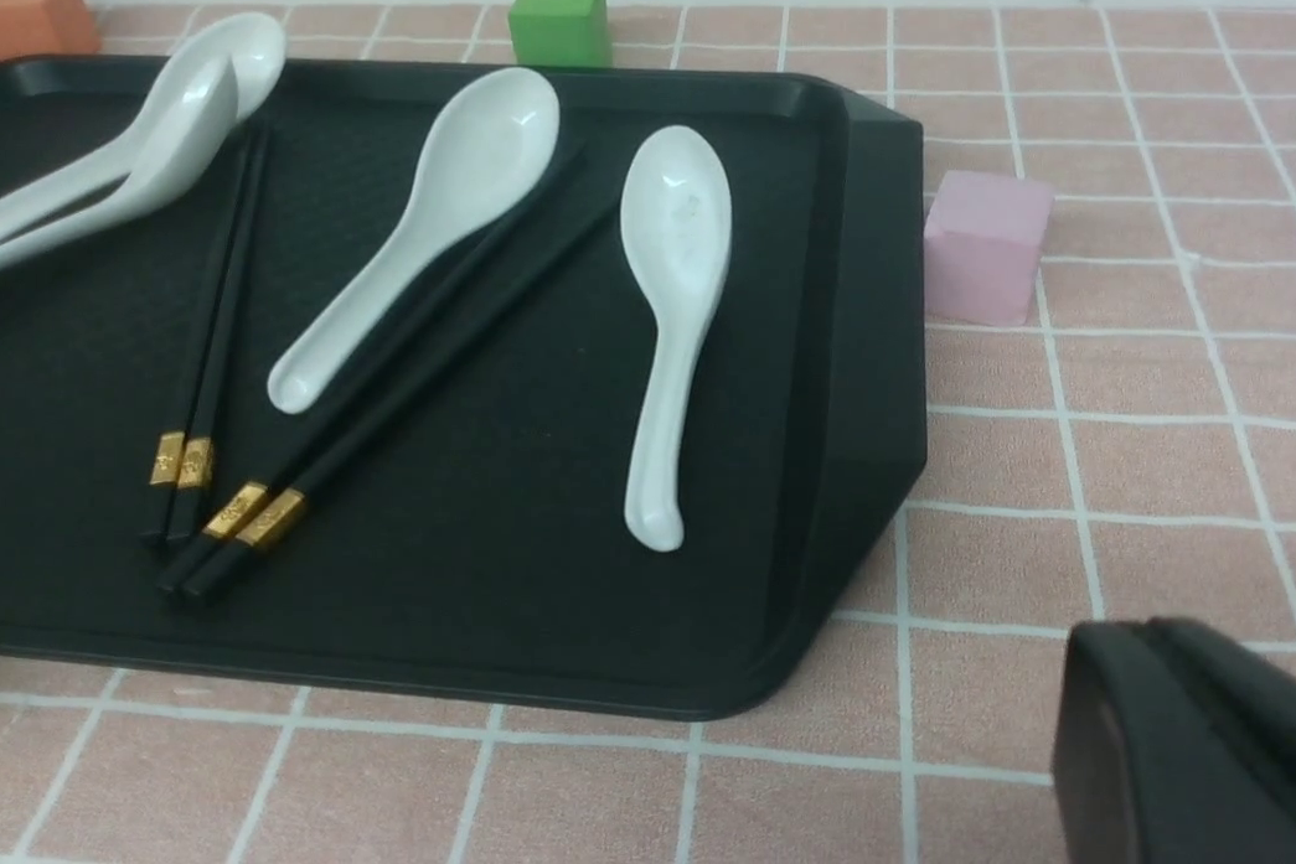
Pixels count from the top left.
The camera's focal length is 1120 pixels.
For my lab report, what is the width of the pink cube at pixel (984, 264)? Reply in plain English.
3.5cm
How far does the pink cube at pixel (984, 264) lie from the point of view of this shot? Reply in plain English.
About 35.5cm.
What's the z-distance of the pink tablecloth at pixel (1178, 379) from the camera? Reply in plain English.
About 34.6cm.
